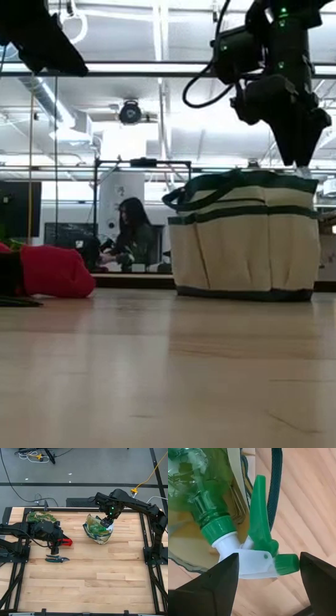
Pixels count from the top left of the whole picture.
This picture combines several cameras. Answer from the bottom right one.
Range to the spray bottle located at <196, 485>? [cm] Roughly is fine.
about 13 centimetres
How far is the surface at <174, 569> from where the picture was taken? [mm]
about 317 millimetres
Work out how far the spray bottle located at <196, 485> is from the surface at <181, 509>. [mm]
about 27 millimetres
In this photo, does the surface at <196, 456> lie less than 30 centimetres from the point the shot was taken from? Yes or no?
yes
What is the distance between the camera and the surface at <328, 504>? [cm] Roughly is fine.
about 27 centimetres
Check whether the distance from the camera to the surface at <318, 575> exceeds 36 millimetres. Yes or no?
yes
